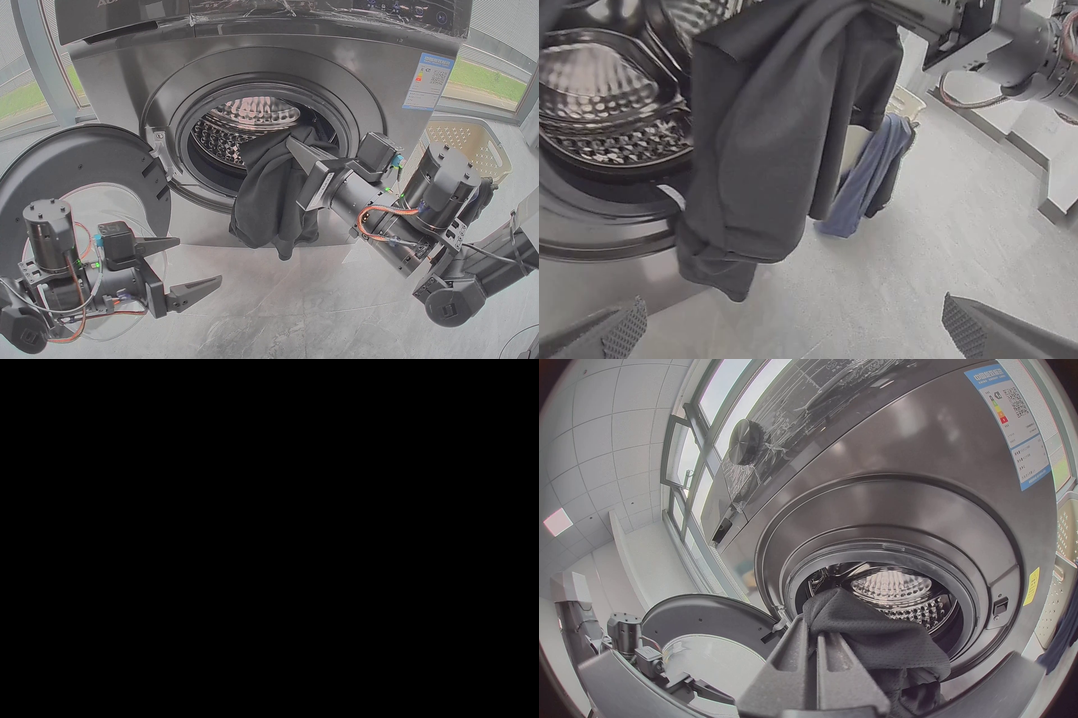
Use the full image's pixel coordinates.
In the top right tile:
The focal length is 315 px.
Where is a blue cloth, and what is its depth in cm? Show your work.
Pixel: (866, 171)
Endpoints: (830, 235), (904, 118)
Size in pixels = √((904 - 830)² + (235 - 118)²) = 138 px
Real size ≈ 35.2 cm
Distance from the camera = focal length · real size / size in pixels = 315 · 35.2 / 138 = 80.3 cm
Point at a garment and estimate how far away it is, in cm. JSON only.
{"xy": [770, 117], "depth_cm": 18.5}
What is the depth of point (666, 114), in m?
0.617
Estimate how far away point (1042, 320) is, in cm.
81.6
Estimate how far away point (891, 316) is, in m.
0.696
